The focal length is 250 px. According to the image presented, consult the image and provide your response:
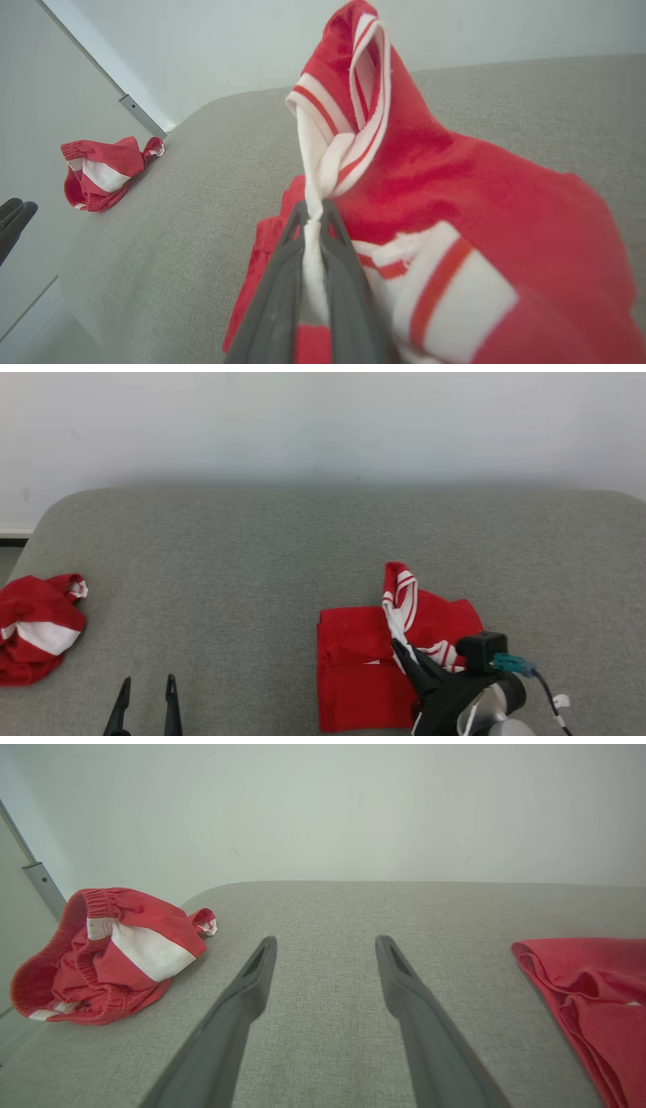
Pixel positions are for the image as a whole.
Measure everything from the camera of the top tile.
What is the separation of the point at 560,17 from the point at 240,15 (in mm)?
618

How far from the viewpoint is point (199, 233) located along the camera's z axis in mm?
289

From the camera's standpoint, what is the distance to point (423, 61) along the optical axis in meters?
0.486

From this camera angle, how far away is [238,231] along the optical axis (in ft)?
0.868

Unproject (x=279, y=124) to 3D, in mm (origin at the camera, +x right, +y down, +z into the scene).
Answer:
(-69, -117, 380)

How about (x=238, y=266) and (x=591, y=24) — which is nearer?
(x=238, y=266)

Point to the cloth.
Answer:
(505,217)

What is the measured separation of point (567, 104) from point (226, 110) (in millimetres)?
547

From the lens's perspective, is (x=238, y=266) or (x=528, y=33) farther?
(x=528, y=33)

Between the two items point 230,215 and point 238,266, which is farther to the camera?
point 230,215

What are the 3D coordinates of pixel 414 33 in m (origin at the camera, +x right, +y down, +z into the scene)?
(0.168, -0.312, 0.459)

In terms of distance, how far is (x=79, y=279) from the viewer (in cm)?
34.6

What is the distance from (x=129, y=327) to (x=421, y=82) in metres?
0.454

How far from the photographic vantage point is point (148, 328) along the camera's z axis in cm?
24.0

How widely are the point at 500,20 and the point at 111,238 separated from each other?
70.8cm

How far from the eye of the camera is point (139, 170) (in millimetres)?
436

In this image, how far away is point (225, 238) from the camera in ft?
0.877

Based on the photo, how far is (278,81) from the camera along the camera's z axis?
2.178 feet
